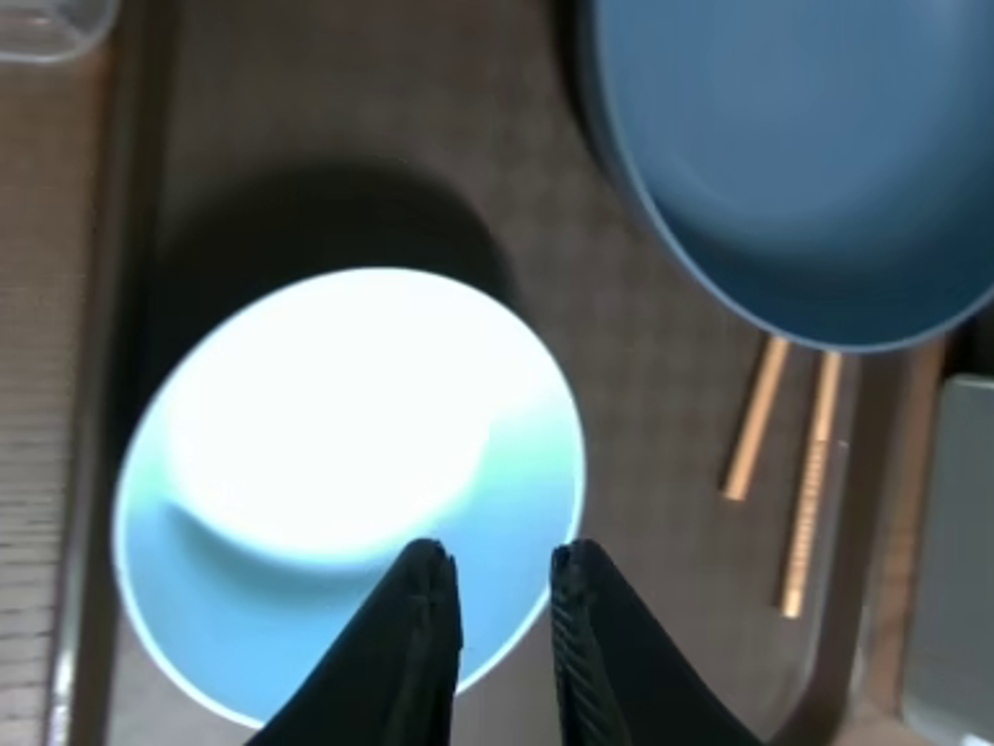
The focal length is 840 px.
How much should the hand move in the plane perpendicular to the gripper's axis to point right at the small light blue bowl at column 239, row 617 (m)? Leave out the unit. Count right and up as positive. (-0.069, -0.110)
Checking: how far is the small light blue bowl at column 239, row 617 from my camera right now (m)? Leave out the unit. 0.228
